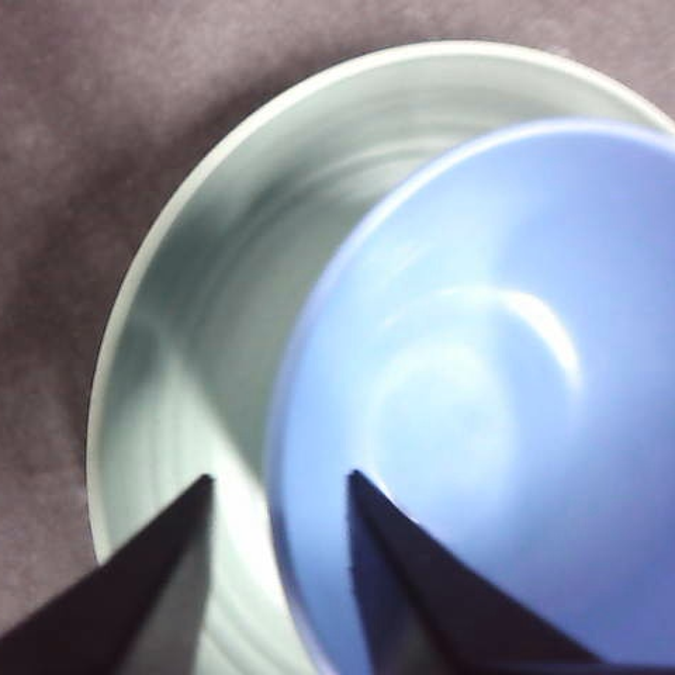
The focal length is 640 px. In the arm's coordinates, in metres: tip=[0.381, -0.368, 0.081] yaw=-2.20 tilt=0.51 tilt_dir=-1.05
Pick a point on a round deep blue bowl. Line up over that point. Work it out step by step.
Round deep blue bowl: at (498, 395)
Where the gripper would land: (282, 488)
Gap right in the picture ≈ 0.072 m
Gap up in the picture ≈ 0.019 m
Picture right, in the arm's axes = (cos(yaw), sin(yaw)) = (cos(-2.20), sin(-2.20)) = (-0.589, -0.808)
Picture up, in the arm's axes = (-sin(yaw), cos(yaw)) = (0.808, -0.589)
Move = gap right × picture right + gap up × picture up = 0.072 × (-0.589, -0.808) + 0.019 × (0.808, -0.589) = (-0.027, -0.069) m
New position = tip + move = (0.381, -0.368) + (-0.027, -0.069) = (0.354, -0.437) m
Distance to move = √((-0.027)² + (-0.069)²) = 0.074 m
Lined up before moving (within 0.02 m)? 0.074 ≥ 0.02, so no
